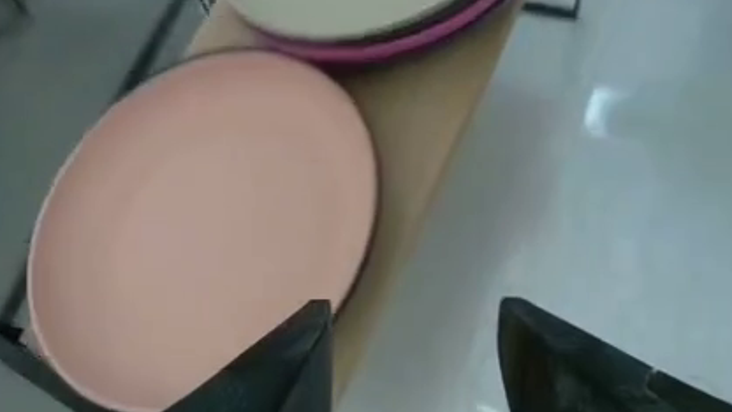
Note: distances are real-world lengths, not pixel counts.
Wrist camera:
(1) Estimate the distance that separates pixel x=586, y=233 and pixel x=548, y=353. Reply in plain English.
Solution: Taking depth into account, pixel x=586, y=233 and pixel x=548, y=353 are 35.5 cm apart.
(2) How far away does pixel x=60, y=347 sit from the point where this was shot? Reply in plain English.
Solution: Pixel x=60, y=347 is at a depth of 29.4 cm.
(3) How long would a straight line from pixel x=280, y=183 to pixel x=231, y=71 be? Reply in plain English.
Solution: The Euclidean distance from pixel x=280, y=183 to pixel x=231, y=71 measures 7.8 cm.
